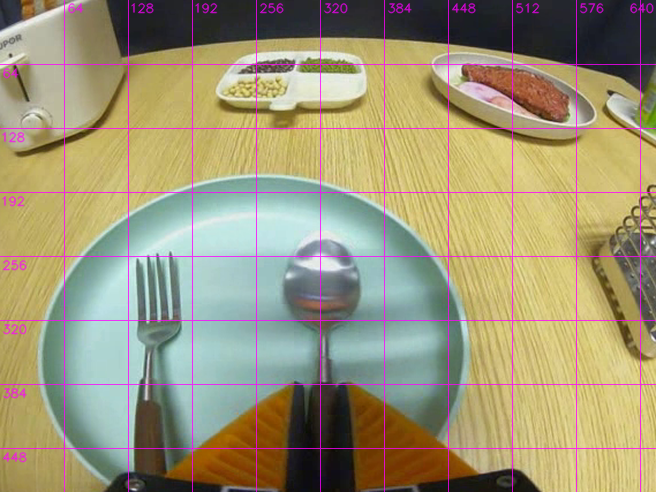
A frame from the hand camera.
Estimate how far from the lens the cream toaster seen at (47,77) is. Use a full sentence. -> The depth of the cream toaster seen at (47,77) is 0.244 metres.
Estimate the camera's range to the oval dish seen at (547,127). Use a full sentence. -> The camera is separated from the oval dish seen at (547,127) by 0.286 metres.
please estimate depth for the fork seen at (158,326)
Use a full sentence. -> In this image, the depth of the fork seen at (158,326) is roughly 0.166 metres.
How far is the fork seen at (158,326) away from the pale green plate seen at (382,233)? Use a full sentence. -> In the real scene, the fork seen at (158,326) and the pale green plate seen at (382,233) are separated by 0.127 metres, point to point.
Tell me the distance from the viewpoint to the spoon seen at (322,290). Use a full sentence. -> Relative to the camera, the spoon seen at (322,290) sits at a depth of 0.172 metres.
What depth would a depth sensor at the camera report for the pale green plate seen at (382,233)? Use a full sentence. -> Relative to the camera, the pale green plate seen at (382,233) sits at a depth of 0.199 metres.
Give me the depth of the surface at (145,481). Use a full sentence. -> The distance between the lens and the surface at (145,481) is 0.064 metres.
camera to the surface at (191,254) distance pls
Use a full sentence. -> The camera sees the surface at (191,254) at a depth of 0.201 metres.
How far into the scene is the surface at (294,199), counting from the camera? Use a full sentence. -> Measured from the camera, the surface at (294,199) is 0.218 metres away.
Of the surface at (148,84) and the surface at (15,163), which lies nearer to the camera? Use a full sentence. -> Weighing the surface at (148,84) against the surface at (15,163) for camera distance, the nearer is the surface at (15,163).
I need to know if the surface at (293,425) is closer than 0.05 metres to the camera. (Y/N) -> N
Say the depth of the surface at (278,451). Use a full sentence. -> In this image, the depth of the surface at (278,451) is roughly 0.093 metres.
